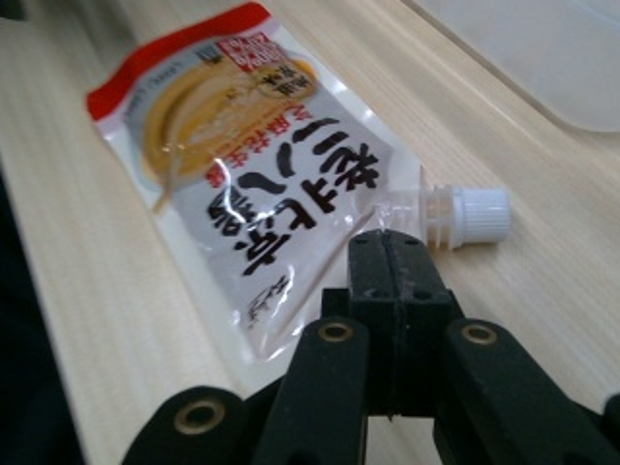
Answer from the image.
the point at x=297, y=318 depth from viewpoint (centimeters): 12.6
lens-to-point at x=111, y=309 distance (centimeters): 15.8
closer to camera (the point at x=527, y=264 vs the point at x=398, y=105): point at x=527, y=264
